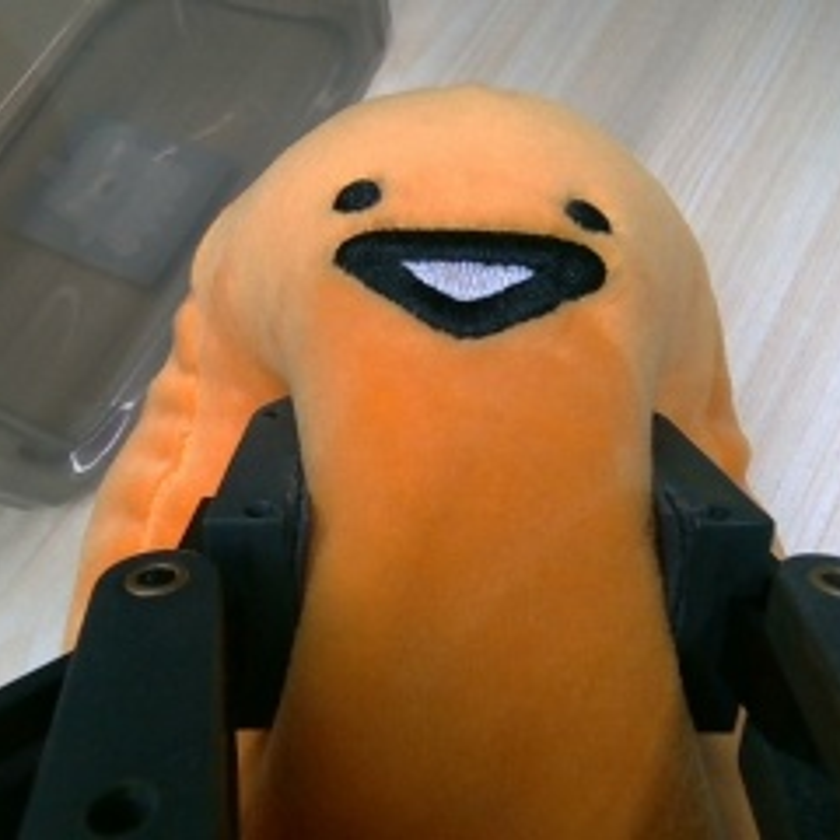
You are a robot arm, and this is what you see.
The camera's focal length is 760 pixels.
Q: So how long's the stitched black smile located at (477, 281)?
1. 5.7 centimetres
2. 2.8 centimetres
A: 2. 2.8 centimetres
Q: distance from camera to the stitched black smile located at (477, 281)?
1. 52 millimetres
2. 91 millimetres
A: 2. 91 millimetres
